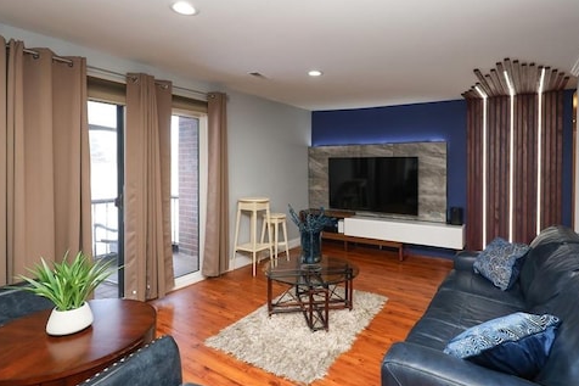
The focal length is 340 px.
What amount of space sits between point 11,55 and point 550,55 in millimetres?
4155

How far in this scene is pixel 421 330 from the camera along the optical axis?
6.11 feet

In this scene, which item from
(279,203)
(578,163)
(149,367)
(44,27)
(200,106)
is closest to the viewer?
(149,367)

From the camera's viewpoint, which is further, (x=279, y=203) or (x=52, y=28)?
(x=279, y=203)

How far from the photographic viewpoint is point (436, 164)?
4760mm

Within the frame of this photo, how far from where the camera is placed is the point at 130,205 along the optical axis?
325 cm

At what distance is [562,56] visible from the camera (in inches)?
108

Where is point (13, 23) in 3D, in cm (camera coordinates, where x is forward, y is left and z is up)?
(244, 193, 120)

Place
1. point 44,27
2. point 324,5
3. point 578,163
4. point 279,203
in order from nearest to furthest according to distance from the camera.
point 324,5, point 44,27, point 578,163, point 279,203

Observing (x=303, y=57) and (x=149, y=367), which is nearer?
(x=149, y=367)

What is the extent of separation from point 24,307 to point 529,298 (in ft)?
9.73

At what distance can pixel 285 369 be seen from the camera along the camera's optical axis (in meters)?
2.24

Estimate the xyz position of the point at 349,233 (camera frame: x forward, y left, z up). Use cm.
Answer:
(519, -94, -60)

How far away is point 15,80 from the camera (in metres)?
2.42

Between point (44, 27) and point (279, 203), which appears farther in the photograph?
point (279, 203)

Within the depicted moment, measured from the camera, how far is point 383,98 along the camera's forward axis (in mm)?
4624

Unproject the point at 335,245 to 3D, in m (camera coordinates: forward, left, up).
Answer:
(5.64, -0.77, -0.85)

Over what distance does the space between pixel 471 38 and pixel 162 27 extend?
7.34 feet

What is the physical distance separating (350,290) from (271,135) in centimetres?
276

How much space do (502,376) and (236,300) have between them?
8.65 ft

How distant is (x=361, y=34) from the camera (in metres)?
2.40

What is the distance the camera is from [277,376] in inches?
85.5

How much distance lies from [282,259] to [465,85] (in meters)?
3.23
